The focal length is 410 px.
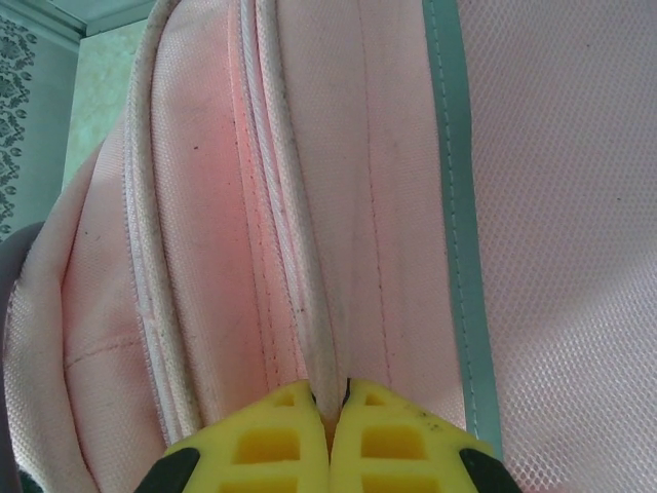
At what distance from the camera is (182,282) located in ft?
0.324

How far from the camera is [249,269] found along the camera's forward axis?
0.106 metres

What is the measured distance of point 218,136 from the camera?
106mm

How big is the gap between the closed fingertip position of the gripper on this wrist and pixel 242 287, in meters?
0.037

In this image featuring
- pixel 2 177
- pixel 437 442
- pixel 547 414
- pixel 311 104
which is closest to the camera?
pixel 437 442

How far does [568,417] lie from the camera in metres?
0.114

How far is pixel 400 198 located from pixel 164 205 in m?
0.064

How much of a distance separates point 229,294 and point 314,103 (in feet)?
0.169

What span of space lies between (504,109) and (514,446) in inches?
3.86

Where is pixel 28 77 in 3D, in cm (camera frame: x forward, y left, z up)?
(61.7, 46.4, 26.8)

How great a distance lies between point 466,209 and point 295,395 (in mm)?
73

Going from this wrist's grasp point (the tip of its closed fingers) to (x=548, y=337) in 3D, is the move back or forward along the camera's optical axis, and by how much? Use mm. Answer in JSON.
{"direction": "forward", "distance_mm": 21}

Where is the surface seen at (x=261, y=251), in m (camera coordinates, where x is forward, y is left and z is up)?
(0.105, 0.017, 0.000)

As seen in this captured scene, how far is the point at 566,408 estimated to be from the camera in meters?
0.114

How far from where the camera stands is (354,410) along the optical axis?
2.96 inches

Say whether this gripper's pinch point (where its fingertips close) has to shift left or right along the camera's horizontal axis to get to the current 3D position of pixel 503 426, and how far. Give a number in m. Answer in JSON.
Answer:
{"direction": "right", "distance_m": 0.049}

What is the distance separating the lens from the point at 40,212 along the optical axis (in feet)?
2.095

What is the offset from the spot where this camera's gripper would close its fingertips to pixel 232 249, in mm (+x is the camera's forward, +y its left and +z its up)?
(12, 26, 36)

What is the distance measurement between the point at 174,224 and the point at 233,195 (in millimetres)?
17

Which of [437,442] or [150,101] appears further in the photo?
[150,101]

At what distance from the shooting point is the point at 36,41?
622mm

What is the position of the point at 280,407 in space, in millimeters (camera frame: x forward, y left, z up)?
(77, 9, -30)

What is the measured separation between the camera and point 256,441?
70 millimetres

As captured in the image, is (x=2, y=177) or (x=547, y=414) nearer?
(x=547, y=414)

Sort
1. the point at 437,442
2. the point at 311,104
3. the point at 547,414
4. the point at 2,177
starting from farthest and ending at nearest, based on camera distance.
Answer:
the point at 2,177 > the point at 547,414 > the point at 311,104 > the point at 437,442

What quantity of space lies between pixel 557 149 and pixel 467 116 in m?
0.029

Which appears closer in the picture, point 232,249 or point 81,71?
point 232,249
